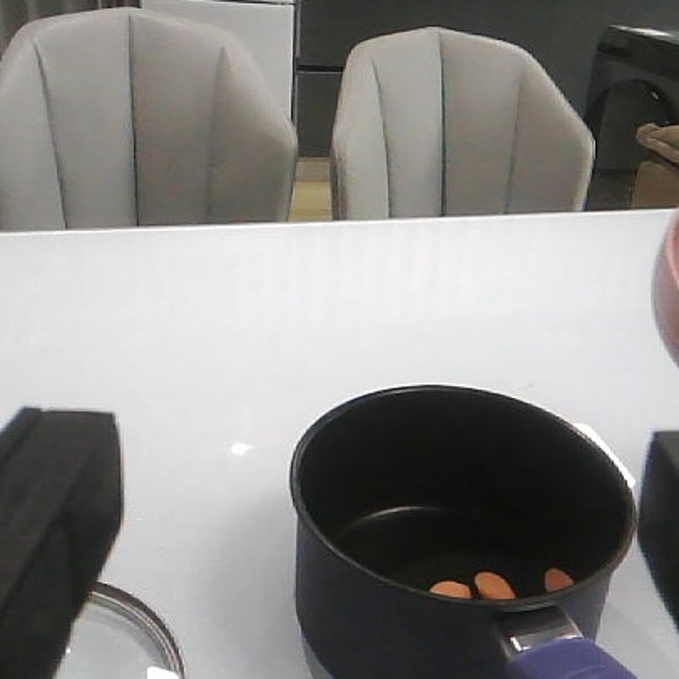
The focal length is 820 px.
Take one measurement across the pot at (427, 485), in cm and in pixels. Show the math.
True span ≈ 14.9 cm
Opposite edges: (296, 553), (624, 553)
Apparent span = 624 - 296 = 328 px
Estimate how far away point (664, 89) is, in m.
2.184
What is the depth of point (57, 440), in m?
0.093
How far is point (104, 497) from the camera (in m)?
0.094
